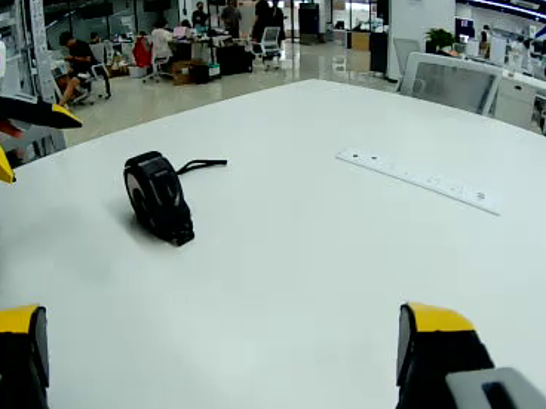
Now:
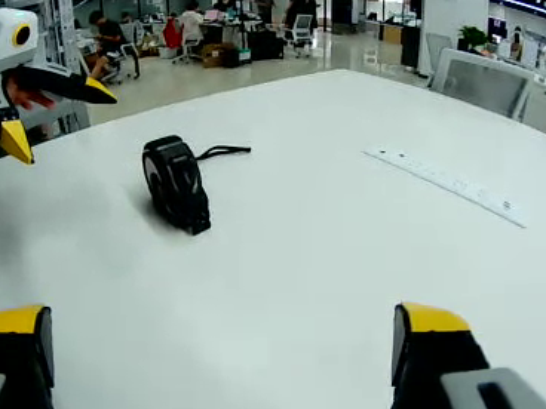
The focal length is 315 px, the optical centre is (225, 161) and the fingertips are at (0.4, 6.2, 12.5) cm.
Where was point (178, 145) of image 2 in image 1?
[159, 160]
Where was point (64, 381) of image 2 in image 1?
[58, 390]
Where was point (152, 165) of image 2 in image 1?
[134, 180]
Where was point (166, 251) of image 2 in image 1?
[152, 262]
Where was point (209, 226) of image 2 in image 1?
[193, 237]
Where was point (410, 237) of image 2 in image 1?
[390, 235]
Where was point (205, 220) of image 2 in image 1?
[189, 230]
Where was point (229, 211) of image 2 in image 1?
[211, 222]
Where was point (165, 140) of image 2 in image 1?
[146, 155]
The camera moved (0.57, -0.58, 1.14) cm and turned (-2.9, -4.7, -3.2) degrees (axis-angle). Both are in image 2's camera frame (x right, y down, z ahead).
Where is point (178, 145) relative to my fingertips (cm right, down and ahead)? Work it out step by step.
Match in image 1: (159, 160)
Lens distortion: small
Without the rotation = (159, 160) rotated by (2.9, 4.7, 3.2) degrees = (186, 141)
Disparity in x = 186 - 178 = 8 px, too small to triangulate
Depth ~ 33.1 cm
Right of the camera = (x - centre x) * depth / focal length = (178 - 225) * 33.1 / 315 = -4.9 cm
Down from the camera = (y - centre y) * depth / focal length = (145 - 161) * 33.1 / 315 = -1.7 cm
From the fingertips = (right, down, depth) - fingertips = (-4.9, -1.7, 33.1) - (0.4, 6.2, 12.5) = (-5.3, -7.9, 20.6) cm
Would the fingertips close on that exact spot? no
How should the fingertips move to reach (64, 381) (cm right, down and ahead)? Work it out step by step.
Match in image 1: (58, 390)
Lens distortion: too large to triangulate
Depth ~ 17.0 cm
Right of the camera ~ -12.1 cm
Down from the camera ~ 16.5 cm
From the fingertips = (right, down, depth) - fingertips = (-12.1, 16.5, 17.0) - (0.4, 6.2, 12.5) = (-12.5, 10.3, 4.5) cm
Would the fingertips close on that exact spot? no
